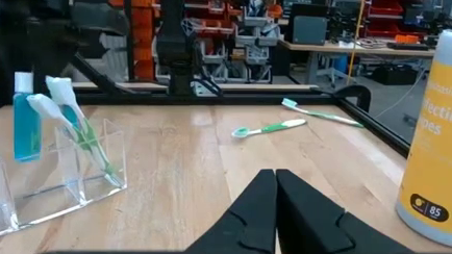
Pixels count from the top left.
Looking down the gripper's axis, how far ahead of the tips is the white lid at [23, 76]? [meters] 0.23 m
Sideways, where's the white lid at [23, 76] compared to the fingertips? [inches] Left 9 in
